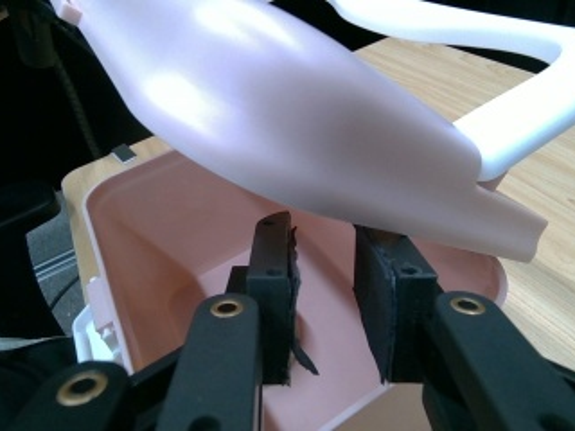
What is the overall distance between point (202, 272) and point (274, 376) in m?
0.28

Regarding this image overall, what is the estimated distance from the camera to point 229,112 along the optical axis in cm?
6.7

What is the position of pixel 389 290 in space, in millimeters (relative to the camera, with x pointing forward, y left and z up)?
(75, -19, -14)

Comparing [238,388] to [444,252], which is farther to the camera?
[444,252]

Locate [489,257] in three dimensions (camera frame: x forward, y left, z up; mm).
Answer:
(171, -89, -19)

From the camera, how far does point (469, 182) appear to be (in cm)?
8.6

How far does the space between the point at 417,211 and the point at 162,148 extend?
1.620ft

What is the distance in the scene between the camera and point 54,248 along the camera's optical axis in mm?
1373

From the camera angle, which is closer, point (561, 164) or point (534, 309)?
point (534, 309)

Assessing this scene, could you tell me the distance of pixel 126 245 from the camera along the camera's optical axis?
0.28 metres

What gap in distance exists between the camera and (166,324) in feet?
0.98

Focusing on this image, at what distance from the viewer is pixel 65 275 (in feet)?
4.16

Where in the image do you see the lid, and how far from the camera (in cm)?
[297,115], 6.6 cm

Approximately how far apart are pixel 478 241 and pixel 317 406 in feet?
0.65

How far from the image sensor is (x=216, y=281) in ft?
1.13

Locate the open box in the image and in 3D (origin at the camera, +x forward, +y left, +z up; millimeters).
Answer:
[180,234], at (317, 87, -15)

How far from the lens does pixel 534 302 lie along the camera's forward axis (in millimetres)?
282

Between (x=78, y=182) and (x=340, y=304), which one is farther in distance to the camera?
(x=78, y=182)

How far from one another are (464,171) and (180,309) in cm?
28.8
